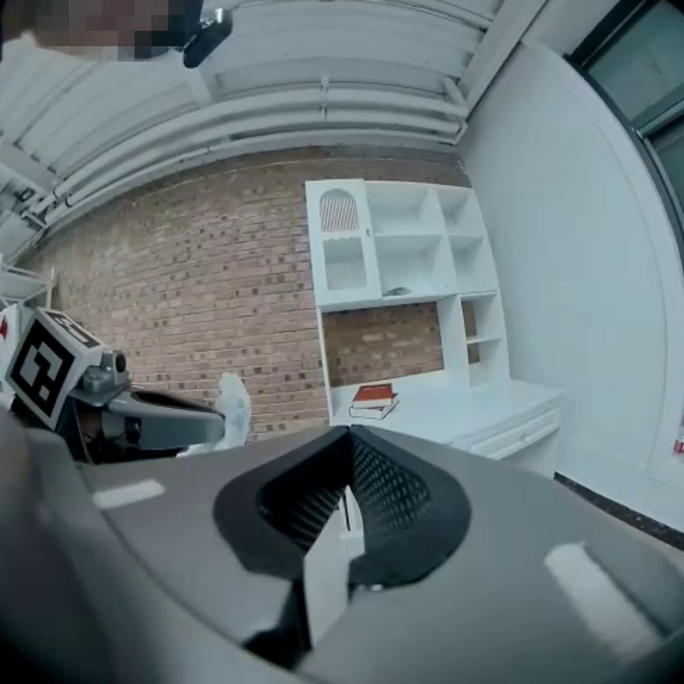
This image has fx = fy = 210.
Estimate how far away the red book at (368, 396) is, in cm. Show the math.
Actual size: about 17.7 cm
Opposite edges: (353, 398), (393, 395)
Size in the image = sqrt((393 - 353)^2 + (398 - 395)^2) = 40 px
Depth = focal length * actual size / size in the image = 210 * 17.7 / 40 = 92.9 cm
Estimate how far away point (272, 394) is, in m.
1.151
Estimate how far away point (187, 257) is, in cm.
114.5
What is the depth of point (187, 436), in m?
0.126
